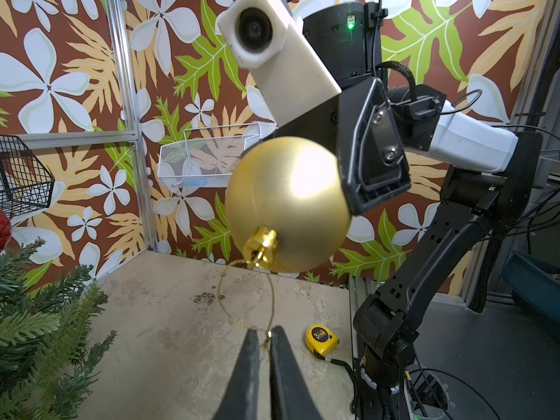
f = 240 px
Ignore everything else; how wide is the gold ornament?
4.6 cm.
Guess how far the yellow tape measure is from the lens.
48.4 cm.
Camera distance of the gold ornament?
8.4 cm.
